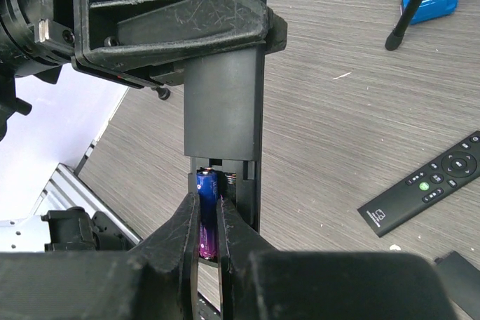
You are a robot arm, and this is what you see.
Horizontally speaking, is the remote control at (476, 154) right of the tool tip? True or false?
True

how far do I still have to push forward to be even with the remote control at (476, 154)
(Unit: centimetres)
~13.0 cm

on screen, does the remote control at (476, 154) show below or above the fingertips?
Above

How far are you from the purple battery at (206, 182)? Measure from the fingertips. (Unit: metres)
~0.020 m

